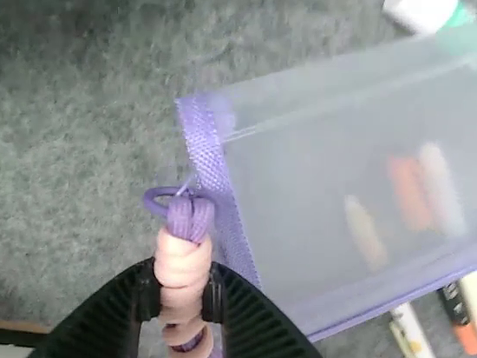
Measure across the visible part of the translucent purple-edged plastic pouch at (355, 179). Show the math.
True span ≈ 13.9 cm
Edges: (324, 61), (390, 308)
Span in the image = √((390 - 324)² + (308 - 61)²) = 256 px
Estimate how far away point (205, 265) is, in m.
0.12
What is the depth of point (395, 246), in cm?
21.2
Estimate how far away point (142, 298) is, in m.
0.11
